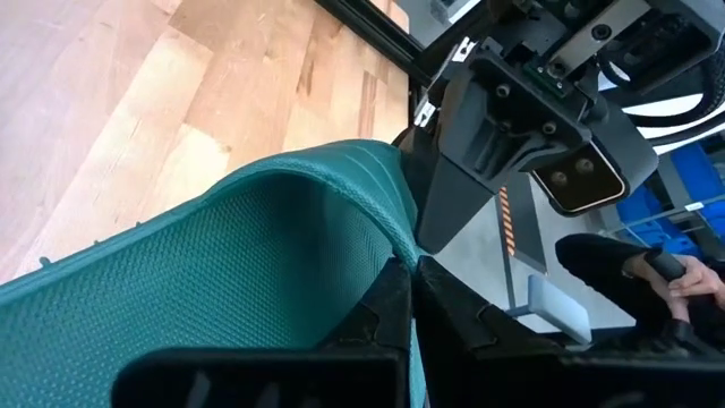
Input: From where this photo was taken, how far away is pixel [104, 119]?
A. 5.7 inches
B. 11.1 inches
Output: B. 11.1 inches
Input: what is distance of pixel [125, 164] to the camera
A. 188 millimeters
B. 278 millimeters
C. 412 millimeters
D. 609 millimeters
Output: B. 278 millimeters
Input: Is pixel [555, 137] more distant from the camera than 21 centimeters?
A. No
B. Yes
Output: A. No
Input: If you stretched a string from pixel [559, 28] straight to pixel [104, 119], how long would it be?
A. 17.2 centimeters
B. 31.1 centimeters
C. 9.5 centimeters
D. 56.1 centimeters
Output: B. 31.1 centimeters
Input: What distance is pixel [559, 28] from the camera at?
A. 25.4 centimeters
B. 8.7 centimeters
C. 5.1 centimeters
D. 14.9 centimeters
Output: D. 14.9 centimeters
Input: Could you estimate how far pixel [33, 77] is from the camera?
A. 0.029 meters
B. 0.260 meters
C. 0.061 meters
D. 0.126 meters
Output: B. 0.260 meters
